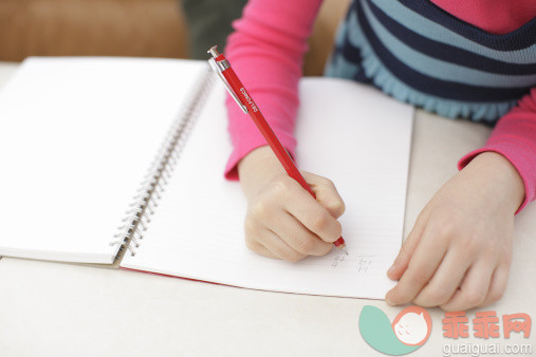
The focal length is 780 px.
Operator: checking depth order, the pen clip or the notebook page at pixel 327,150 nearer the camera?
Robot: The pen clip
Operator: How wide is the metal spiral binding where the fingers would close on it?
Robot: 1.3 cm
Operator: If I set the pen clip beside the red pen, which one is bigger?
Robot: The red pen
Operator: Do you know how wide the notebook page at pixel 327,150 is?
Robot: 13.8 cm
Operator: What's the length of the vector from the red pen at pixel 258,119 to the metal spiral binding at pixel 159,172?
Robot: 9.2 cm
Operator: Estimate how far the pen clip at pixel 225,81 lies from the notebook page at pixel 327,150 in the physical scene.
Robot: 10.8 cm
